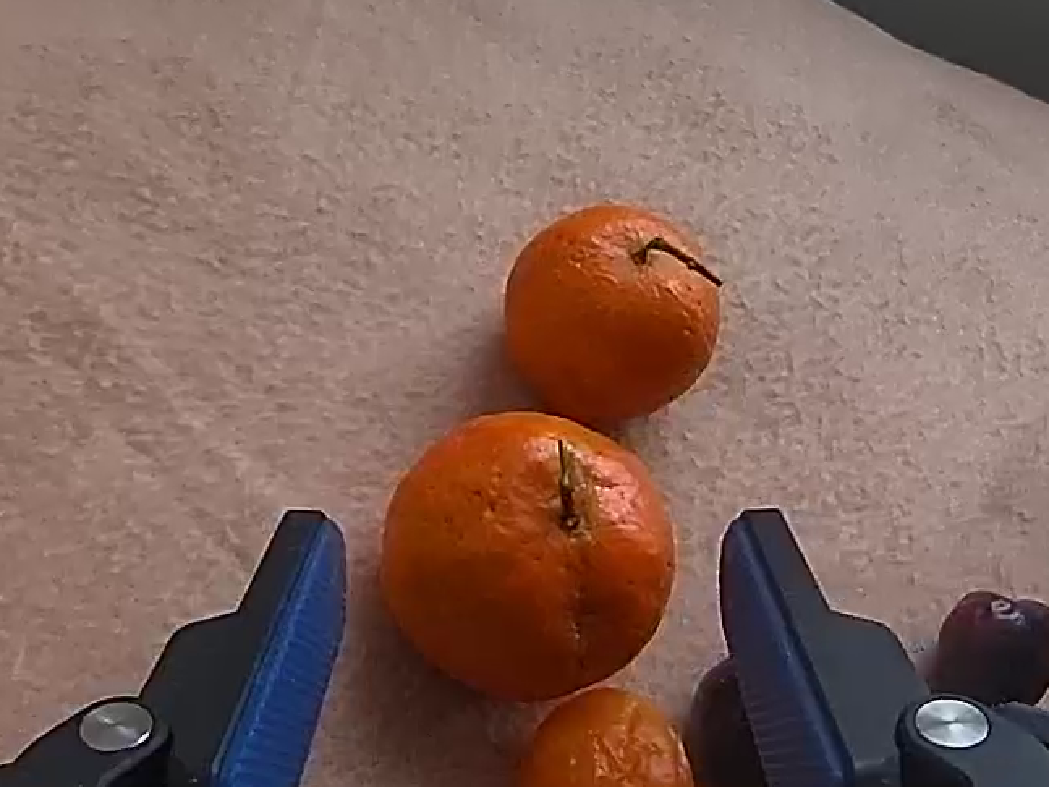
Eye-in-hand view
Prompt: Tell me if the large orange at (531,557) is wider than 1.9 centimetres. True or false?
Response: true

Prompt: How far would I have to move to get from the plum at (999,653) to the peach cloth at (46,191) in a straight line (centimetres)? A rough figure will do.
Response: I'd say 19 centimetres.

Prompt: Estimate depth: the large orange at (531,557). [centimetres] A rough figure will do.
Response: The large orange at (531,557) sits about 12 centimetres away.

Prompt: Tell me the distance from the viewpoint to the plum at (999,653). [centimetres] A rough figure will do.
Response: Close to 15 centimetres.

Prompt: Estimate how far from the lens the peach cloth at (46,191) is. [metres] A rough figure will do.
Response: Depth: 0.17 metres.

